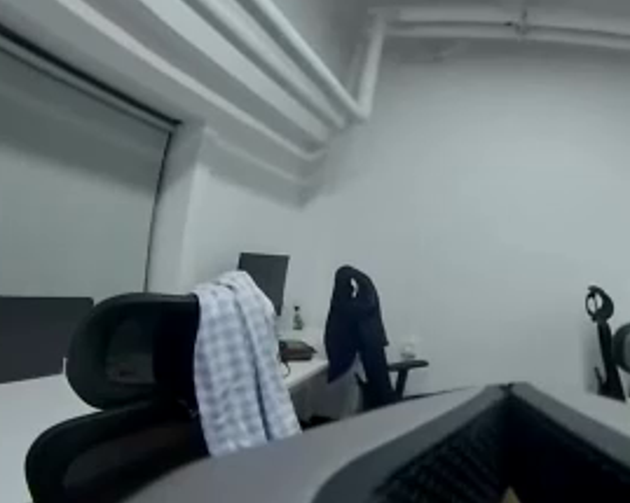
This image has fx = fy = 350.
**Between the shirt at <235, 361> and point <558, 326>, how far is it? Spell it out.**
Two hundred three centimetres

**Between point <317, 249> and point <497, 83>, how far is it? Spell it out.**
One hundred seventy-four centimetres

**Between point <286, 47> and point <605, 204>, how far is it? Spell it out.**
Two hundred one centimetres

